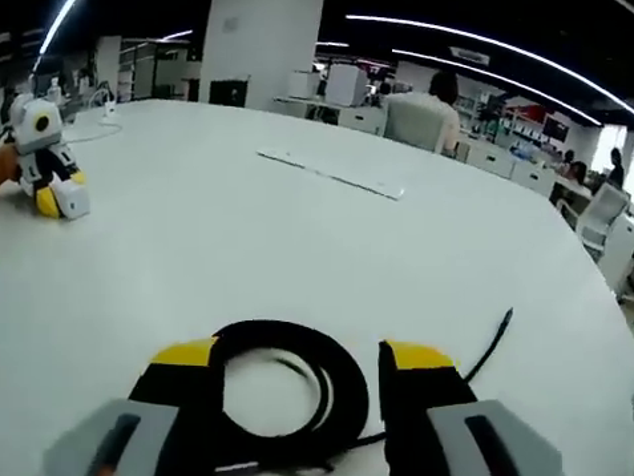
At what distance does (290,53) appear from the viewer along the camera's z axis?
2804 mm

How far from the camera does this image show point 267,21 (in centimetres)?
229.9

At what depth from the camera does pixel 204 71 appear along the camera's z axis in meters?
2.853

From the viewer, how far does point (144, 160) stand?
17.46 inches

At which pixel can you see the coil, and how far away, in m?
(294, 334), 0.164 m

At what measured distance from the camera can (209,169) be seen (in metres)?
0.438

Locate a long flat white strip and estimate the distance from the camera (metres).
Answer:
(332, 173), 0.503 metres

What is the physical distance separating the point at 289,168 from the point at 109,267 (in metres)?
0.363

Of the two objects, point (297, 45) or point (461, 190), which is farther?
point (297, 45)

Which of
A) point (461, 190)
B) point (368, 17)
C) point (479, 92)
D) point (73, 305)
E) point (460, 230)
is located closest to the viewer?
point (73, 305)

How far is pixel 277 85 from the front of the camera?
2.851m

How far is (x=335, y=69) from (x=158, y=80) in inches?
189.74

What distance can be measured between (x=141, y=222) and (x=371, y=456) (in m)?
0.298

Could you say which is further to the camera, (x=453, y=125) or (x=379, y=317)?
(x=453, y=125)

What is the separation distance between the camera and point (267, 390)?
5.57 inches

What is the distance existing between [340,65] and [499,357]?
8.817 feet

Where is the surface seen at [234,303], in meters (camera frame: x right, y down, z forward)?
(-0.060, 0.049, 0.197)

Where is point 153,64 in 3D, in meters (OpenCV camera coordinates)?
(-3.647, -3.877, 4.630)

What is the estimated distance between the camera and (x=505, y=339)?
0.193m
